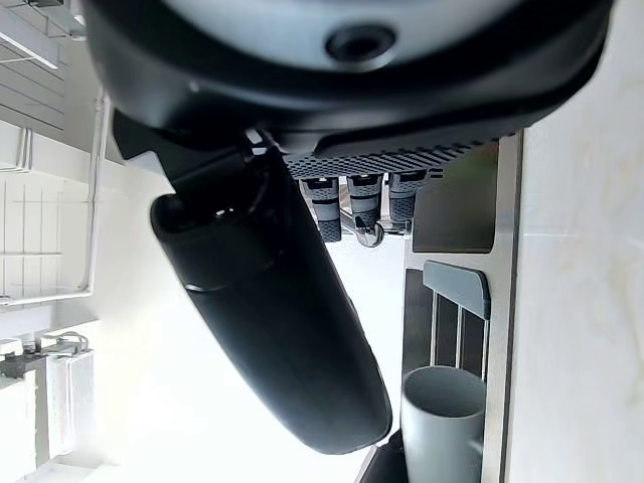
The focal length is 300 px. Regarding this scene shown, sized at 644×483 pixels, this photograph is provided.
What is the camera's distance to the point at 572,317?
0.413 ft

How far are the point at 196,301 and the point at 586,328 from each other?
0.140 m

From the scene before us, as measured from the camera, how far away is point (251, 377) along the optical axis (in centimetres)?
6.9

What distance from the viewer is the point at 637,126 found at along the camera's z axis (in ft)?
0.315

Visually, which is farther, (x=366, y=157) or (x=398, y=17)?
(x=366, y=157)

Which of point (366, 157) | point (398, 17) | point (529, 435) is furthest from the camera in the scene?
point (529, 435)

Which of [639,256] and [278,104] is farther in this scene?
[639,256]

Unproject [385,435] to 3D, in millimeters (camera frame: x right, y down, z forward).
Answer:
(19, 54, 89)

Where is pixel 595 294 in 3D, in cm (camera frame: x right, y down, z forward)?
(10.2, 1.6, 11.2)

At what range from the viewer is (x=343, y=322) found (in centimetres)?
6.7

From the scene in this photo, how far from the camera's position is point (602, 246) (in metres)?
0.110

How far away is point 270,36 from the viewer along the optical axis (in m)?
0.039

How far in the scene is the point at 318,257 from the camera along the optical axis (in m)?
0.062

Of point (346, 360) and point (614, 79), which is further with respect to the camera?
point (614, 79)

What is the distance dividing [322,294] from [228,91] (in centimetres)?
4.0

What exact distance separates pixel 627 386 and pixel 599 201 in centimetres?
6.5

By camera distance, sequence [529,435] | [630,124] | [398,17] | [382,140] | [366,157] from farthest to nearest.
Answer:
[529,435], [630,124], [366,157], [382,140], [398,17]

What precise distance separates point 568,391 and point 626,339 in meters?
0.043

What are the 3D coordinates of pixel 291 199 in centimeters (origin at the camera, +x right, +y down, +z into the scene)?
(-0.6, -1.0, 5.8)

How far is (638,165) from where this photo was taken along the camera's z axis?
0.310 ft

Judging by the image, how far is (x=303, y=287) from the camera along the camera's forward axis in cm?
6.0

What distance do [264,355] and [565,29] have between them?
73 millimetres
